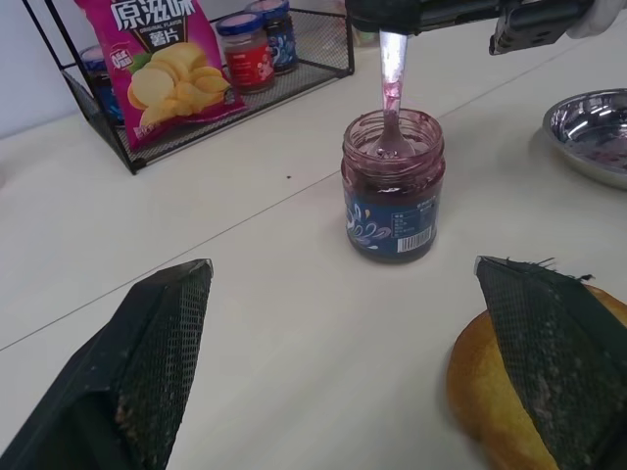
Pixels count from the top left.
Operator: Say whether the dark purple-red jam at (393,168) sits closer to the lens than the point at (255,99) does. Return JSON.
Robot: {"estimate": true}
Operator: What margin of depth does the point at (506,87) have over the small silvery metal spoon at (391,95) in centimetres? Return JSON.
Robot: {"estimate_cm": 21.8}
Operator: Find the distance between the point at (294,413) and the camera. Measure in centimetres. Return JSON.
Robot: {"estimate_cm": 19.0}
Operator: Camera distance of the point at (128,186) in centimetres? Return JSON.
Robot: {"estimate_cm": 37.3}
Operator: In this picture, how far from the camera is the point at (517,425) in centimetres? Return JSON.
Robot: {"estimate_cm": 15.3}
Operator: the depth at the point at (588,30) in centimetres? Return JSON.
Robot: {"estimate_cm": 20.6}
Operator: Estimate how far from the lens the point at (539,287) is. Measure in centimetres. Return JSON.
Robot: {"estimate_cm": 7.5}
Operator: The point at (506,87) and the small silvery metal spoon at (391,95): distance in centimetres? Return JSON.
Robot: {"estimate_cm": 29.1}
